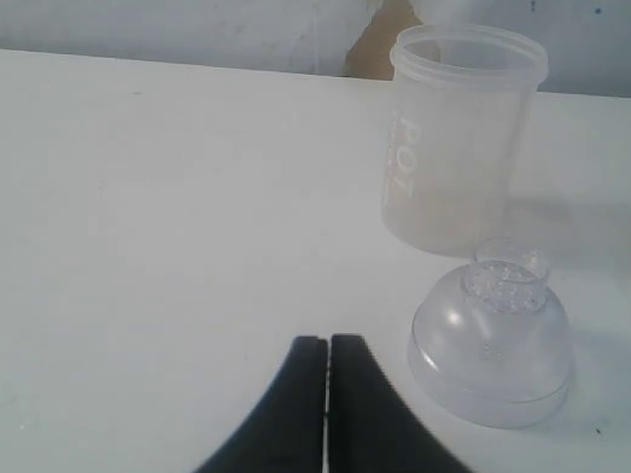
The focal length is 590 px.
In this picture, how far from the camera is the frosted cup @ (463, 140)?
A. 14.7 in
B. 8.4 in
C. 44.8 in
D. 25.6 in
A. 14.7 in
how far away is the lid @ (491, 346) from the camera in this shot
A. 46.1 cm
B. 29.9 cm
B. 29.9 cm
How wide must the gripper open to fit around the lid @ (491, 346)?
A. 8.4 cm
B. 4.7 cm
A. 8.4 cm
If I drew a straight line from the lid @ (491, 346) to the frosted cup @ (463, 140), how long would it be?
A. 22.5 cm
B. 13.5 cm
B. 13.5 cm
